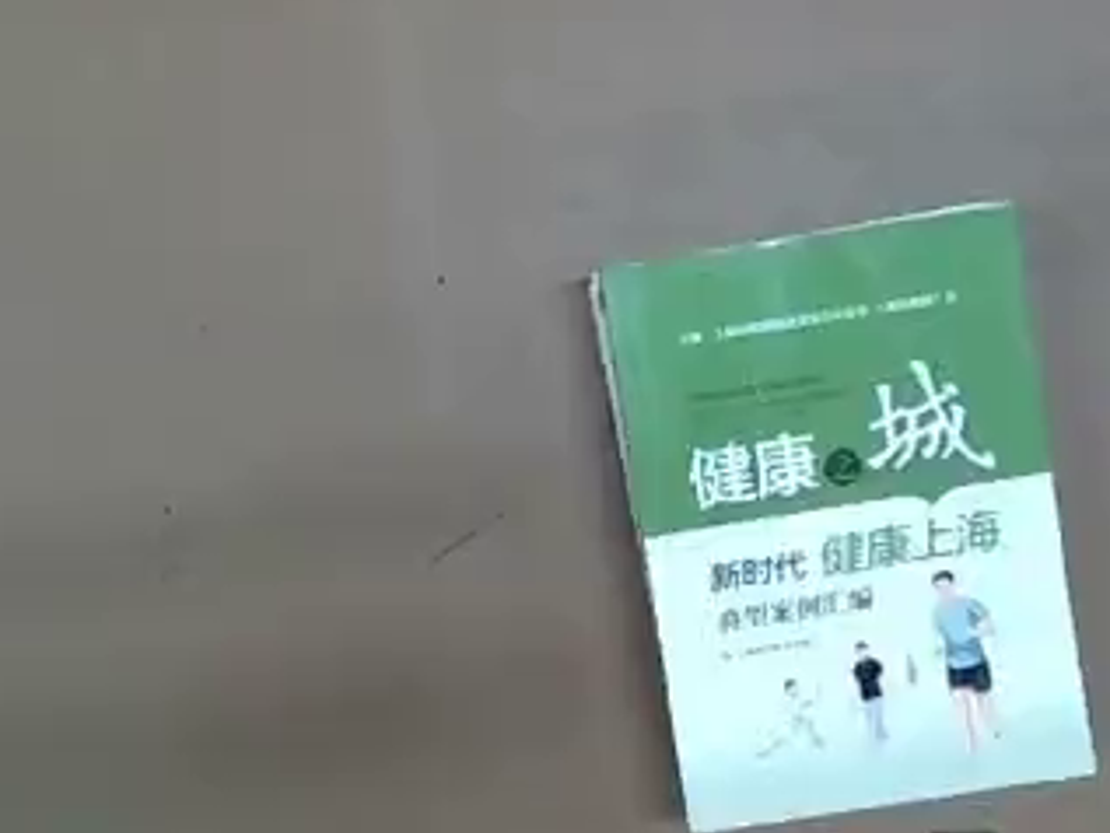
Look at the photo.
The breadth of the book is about 17.3 centimeters.
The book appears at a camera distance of 55.7 centimeters.
